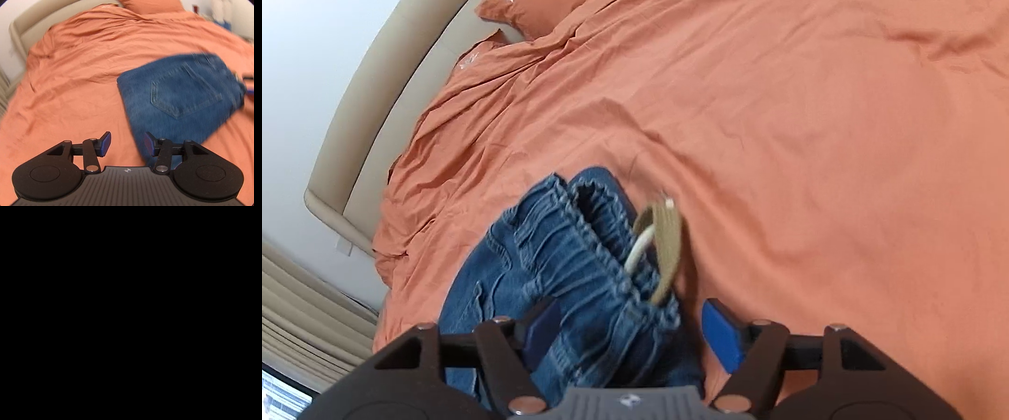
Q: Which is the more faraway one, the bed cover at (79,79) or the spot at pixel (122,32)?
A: the spot at pixel (122,32)
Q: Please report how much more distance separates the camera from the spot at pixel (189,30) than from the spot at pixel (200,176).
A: about 17.7 inches
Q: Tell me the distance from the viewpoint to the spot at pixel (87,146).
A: about 3.5 inches
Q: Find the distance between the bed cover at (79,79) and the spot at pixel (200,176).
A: about 15.4 inches
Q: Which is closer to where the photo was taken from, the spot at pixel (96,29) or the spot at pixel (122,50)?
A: the spot at pixel (122,50)
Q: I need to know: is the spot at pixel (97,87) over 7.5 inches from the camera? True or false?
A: true
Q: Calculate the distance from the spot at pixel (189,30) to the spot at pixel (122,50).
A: about 16.5 inches
